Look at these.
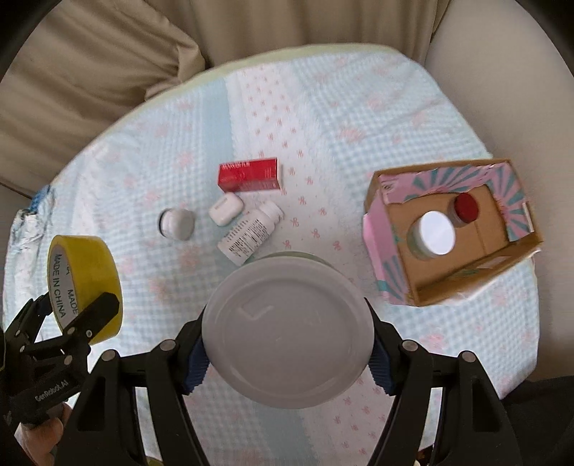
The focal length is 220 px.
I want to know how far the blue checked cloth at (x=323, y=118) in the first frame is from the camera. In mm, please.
388 millimeters.
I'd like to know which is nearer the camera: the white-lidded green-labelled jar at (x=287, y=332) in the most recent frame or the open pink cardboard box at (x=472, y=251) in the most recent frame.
The white-lidded green-labelled jar.
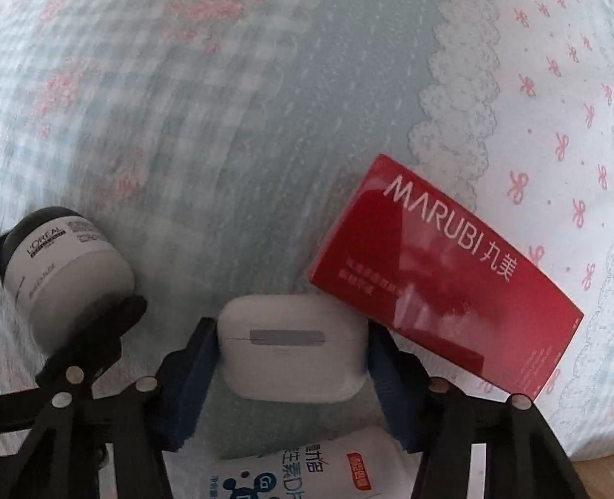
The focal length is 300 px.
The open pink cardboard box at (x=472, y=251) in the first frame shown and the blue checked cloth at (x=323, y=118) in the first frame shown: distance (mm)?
379 millimeters.
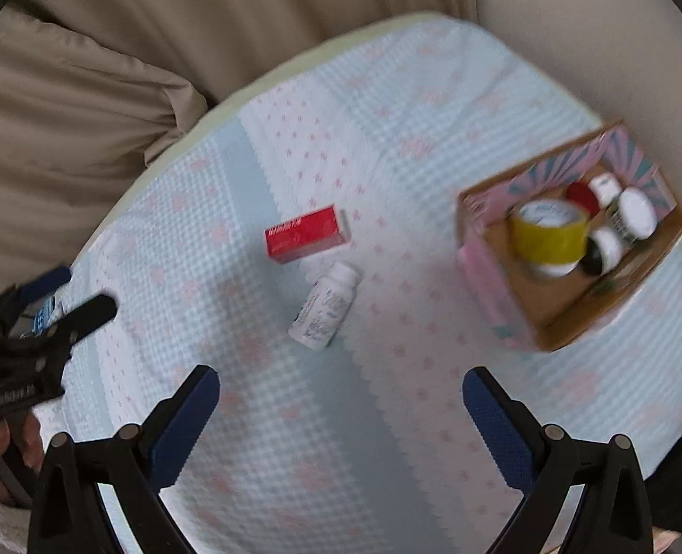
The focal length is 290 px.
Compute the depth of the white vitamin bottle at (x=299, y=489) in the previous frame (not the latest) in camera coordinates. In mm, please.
90 millimeters.
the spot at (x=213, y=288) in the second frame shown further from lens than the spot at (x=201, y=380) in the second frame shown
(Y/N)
Y.
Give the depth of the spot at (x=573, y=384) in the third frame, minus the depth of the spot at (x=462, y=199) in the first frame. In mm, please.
-38 millimeters.
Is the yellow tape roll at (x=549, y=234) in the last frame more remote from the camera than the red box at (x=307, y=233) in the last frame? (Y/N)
N.
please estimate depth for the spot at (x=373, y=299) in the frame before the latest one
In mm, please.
83 millimeters.
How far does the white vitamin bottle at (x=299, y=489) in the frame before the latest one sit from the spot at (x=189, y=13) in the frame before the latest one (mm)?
217 millimeters.
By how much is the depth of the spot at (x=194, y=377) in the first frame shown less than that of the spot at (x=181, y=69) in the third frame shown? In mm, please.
414 millimeters.
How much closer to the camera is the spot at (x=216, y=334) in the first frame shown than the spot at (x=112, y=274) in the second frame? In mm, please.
20 millimeters.
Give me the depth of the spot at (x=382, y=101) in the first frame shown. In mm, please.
386 millimeters.
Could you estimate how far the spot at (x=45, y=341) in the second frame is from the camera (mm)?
74 millimeters.
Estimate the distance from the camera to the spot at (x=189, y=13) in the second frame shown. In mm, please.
106 millimeters.
